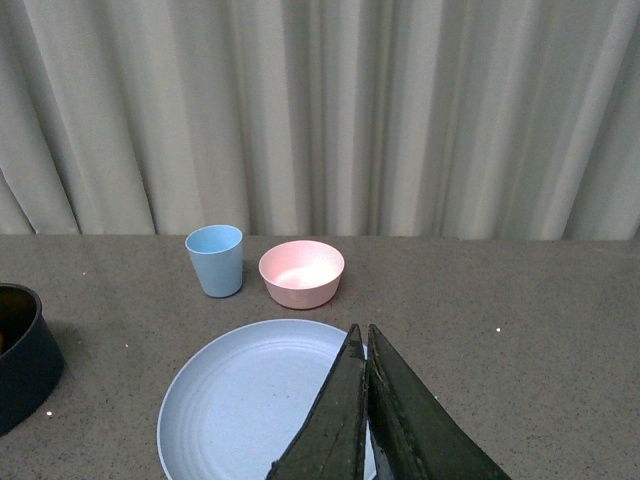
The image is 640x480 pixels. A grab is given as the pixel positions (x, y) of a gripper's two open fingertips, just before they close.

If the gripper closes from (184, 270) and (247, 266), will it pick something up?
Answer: Yes

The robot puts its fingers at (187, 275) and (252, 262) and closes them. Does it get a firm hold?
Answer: Yes

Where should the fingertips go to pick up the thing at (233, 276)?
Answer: [[186, 274], [251, 262]]

